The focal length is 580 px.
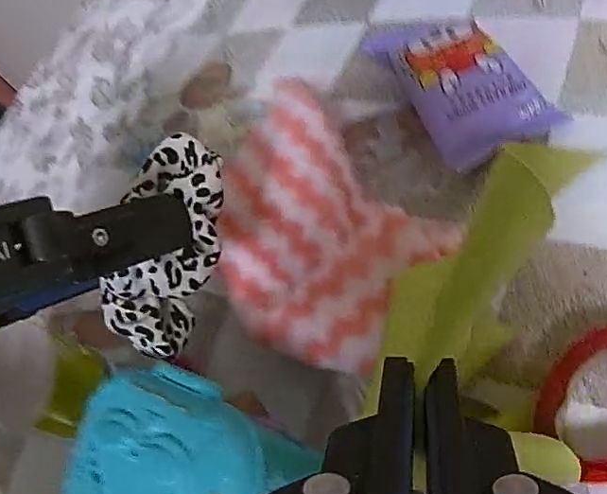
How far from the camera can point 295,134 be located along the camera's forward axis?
10.26 inches

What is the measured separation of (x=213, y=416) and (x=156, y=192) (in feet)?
0.25

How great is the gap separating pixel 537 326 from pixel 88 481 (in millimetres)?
172

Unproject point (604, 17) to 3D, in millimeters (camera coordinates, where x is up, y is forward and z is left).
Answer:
(115, 244, -147)

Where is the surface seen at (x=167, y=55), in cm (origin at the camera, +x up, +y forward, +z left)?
(15.5, 45.4, 11.6)

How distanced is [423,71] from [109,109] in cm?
31.5

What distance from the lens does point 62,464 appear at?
1.036 ft

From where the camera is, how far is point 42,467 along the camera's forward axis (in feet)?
1.07

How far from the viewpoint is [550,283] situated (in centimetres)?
20.9

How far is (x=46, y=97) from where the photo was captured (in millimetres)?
571

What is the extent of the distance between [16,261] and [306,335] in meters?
0.13

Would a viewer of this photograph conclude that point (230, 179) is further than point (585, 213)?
Yes

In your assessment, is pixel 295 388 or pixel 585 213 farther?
pixel 295 388

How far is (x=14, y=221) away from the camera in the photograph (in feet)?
0.36

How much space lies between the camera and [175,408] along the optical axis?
0.17m

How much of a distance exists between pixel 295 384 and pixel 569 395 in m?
0.12

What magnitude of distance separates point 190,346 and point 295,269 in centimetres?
8.9

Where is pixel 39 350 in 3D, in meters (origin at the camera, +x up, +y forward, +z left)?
(-0.051, 0.263, 0.132)

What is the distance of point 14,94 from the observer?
4.834ft

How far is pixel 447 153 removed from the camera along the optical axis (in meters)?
0.23

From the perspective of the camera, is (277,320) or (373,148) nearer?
(277,320)

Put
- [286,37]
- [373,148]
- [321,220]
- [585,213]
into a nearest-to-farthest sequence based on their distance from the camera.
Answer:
[585,213], [321,220], [373,148], [286,37]

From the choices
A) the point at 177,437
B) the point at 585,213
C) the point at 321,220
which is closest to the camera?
the point at 177,437
